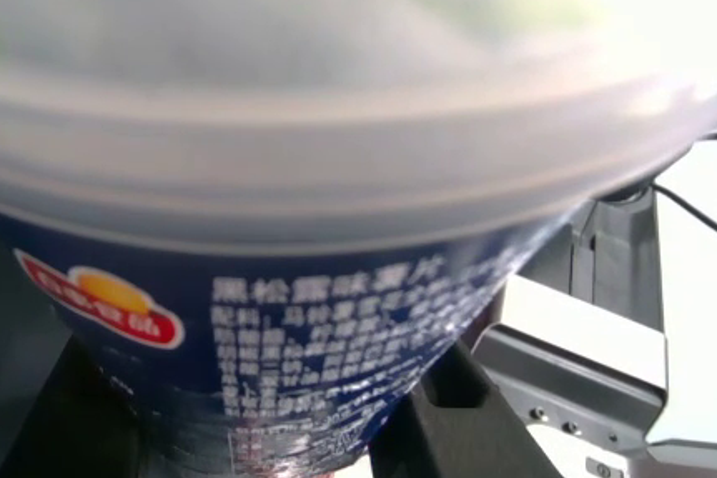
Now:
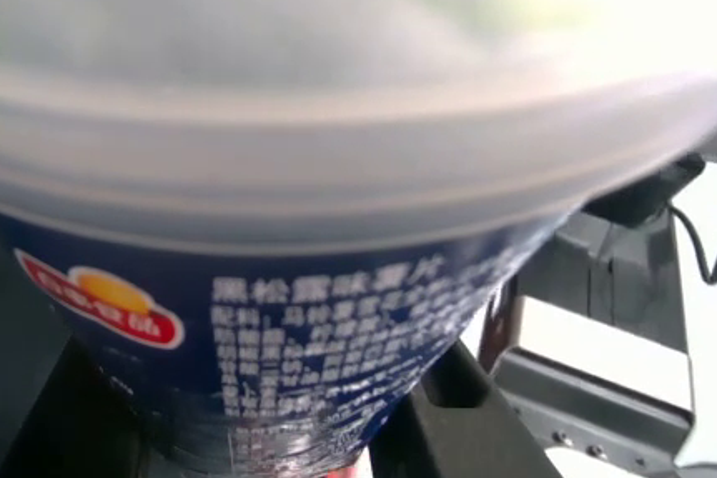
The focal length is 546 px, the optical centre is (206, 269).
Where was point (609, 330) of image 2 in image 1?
[590, 308]
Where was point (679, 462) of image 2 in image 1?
[650, 439]
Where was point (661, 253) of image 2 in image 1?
[642, 231]
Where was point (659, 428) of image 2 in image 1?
[633, 406]
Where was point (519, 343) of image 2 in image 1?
[501, 320]
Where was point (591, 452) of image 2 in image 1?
[567, 428]
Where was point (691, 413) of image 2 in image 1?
[664, 391]
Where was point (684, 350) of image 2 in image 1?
[661, 329]
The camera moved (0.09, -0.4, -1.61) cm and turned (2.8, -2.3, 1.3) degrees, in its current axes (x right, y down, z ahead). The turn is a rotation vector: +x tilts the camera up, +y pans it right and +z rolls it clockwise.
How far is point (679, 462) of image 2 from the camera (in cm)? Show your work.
Match in image 1: (650, 439)
Lens distortion: small
Corrected for the turn = (650, 439) rotated by (-2.8, 2.3, -1.3) degrees = (700, 464)
Parallax in x = 700 - 679 = 21 px
Pixels from centre = 700 - 206 = 494 px
Depth = (focal length * move right - pixels from centre * move ahead) / parallax = (546 * 0.09 - 494 * (-1.61)) / 21 = (49.14 - (-795.34)) / 21 = 844.48 / 21 = 40.2 cm
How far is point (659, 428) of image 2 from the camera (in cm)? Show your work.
Match in image 1: (633, 406)
Lens distortion: small
Corrected for the turn = (633, 406) rotated by (-2.8, 2.3, -1.3) degrees = (679, 429)
Parallax in x = 679 - 659 = 20 px
Pixels from centre = 679 - 206 = 473 px
Depth = (focal length * move right - pixels from centre * move ahead) / parallax = (546 * 0.09 - 473 * (-1.61)) / 20 = (49.14 - (-761.53)) / 20 = 810.67 / 20 = 40.5 cm
